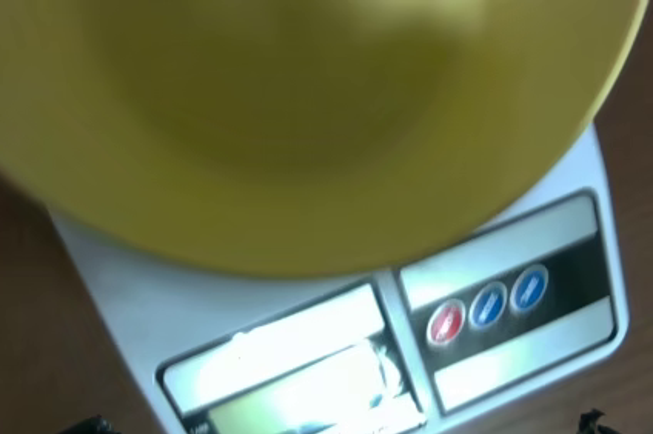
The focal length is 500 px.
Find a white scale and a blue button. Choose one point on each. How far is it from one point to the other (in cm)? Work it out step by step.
White scale: pixel (302, 376), depth ~ 14.9 cm
Blue button: pixel (527, 293), depth ~ 15.8 cm
Gap in the image plane ~ 7.4 cm
Depth gap = 15.8 - 14.9 = 0.9 cm
Straight-line distance = sqrt(gap in the image plane**2 + depth gap**2) = sqrt(7.4**2 + 0.9**2) = 7.5 cm
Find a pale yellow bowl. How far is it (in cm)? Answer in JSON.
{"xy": [284, 137], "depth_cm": 11.6}
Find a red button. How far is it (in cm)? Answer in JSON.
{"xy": [445, 323], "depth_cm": 15.5}
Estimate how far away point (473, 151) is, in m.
0.097
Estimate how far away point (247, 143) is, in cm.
11.4
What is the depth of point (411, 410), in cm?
16.1
